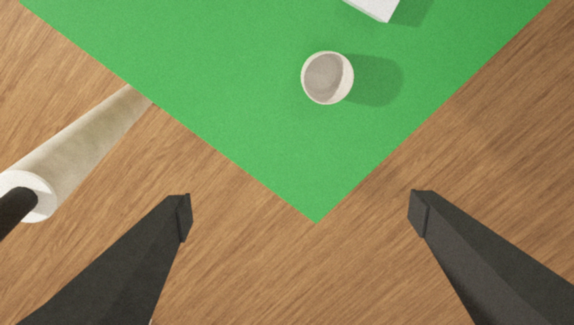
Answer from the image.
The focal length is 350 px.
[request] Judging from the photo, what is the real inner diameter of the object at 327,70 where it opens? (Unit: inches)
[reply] Roughly 2.6 in.
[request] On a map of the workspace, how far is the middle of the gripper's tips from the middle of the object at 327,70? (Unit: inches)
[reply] Roughly 3.6 in.
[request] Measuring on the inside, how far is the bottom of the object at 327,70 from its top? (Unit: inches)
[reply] Roughly 1.8 in.
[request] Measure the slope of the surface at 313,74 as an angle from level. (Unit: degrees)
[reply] Roughly 0°.
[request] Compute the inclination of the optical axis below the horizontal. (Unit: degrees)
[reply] Roughly 65°.
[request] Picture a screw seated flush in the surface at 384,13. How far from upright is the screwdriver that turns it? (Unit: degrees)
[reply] Roughly 0°.
